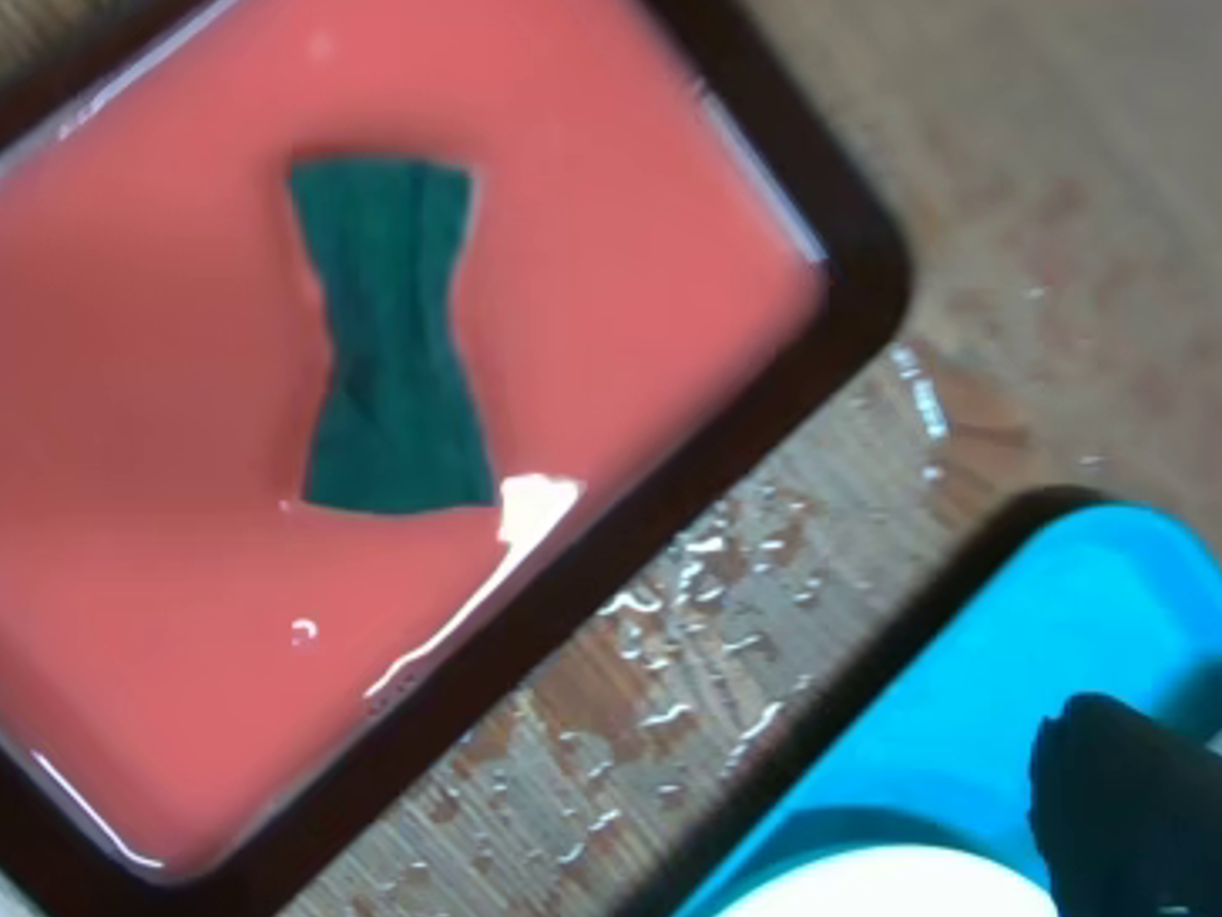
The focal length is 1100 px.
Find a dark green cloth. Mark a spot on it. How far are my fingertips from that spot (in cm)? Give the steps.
Where the fingertips would meet: pixel (498, 741), depth ≈ 9.5 cm
Dark green cloth: pixel (397, 465), depth ≈ 27.7 cm
Forward = object depth - fingertip depth = 27.7 - 9.5 = 18.2 cm
Right of the fingertips ≈ -2.7 cm
Down from the fingertips ≈ -0.6 cm
Total distance = sqrt(forward^2 + right^2 + down^2) = sqrt(18.2^2 + (-2.7)^2 + (-0.6)^2) = 18.4 cm
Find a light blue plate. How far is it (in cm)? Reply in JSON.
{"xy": [1106, 616], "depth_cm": 35.6}
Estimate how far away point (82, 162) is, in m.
0.272
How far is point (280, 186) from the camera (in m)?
0.285
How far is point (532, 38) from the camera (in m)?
0.301
